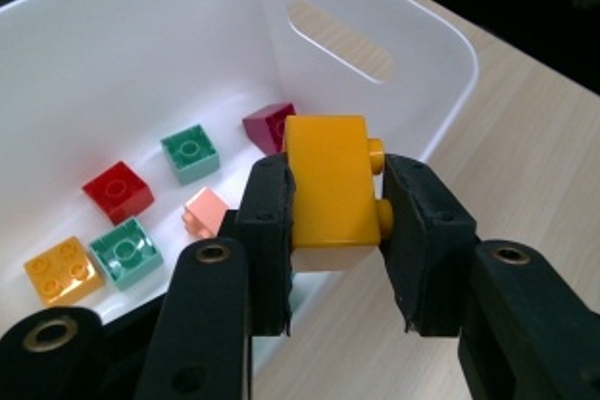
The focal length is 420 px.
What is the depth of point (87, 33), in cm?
22.4
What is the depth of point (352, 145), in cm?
8.8
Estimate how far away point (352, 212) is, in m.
0.088
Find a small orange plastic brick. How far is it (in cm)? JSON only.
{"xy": [62, 270], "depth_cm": 24.6}
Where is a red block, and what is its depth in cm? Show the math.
Pixel: (118, 191)
Opposite edges: (103, 174), (138, 213)
Size in the image = √((138 - 103)² + (213 - 174)²) = 52 px
Physical size ≈ 3.5 cm
Depth = focal length × physical size / size in the image = 420 × 3.5 / 52 = 28.3 cm
